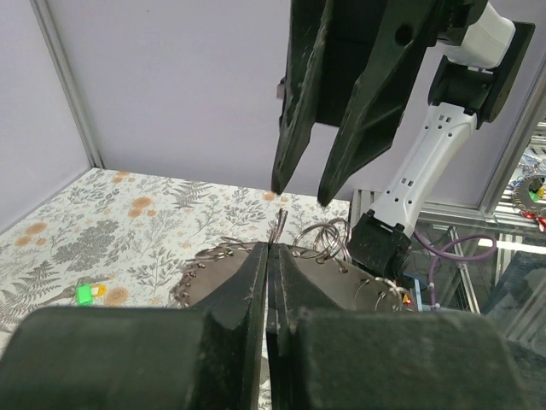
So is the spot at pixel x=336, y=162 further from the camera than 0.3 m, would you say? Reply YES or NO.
NO
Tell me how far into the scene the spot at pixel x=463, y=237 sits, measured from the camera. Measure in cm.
68.3
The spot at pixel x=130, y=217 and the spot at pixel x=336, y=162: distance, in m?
0.689
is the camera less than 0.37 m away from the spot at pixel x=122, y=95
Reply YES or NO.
NO
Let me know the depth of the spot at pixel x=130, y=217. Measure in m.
0.736
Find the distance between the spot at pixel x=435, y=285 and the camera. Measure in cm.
57.9
